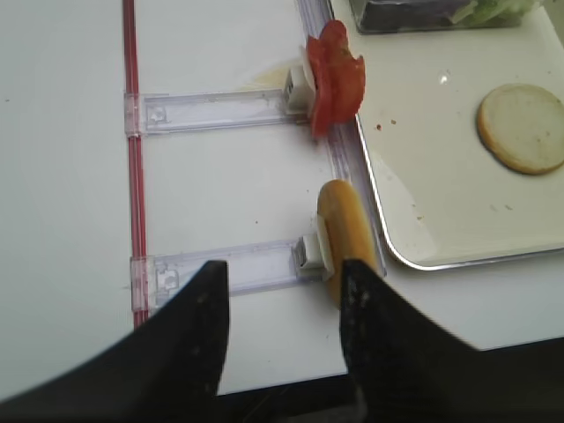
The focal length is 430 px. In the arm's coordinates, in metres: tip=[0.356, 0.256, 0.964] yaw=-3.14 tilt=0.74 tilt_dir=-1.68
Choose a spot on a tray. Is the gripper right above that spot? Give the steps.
Tray: at (453, 209)
Spot straight below the gripper: (251, 331)
Offset right in the picture ≈ 0.166 m
Offset up in the picture ≈ 0.098 m
Picture right, in the arm's axes = (cos(yaw), sin(yaw)) = (cos(-3.14), sin(-3.14)) = (-1.000, -0.002)
Picture up, in the arm's axes = (-sin(yaw), cos(yaw)) = (0.002, -1.000)
Move = offset right × picture right + offset up × picture up = 0.166 × (-1.000, -0.002) + 0.098 × (0.002, -1.000) = (-0.166, -0.098) m
New position = tip + move = (0.356, 0.256) + (-0.166, -0.098) = (0.190, 0.158) m
Length of the move = √((-0.166)² + (-0.098)²) = 0.193 m
Lined up (within 0.02 m)? 0.193 ≥ 0.02, so no
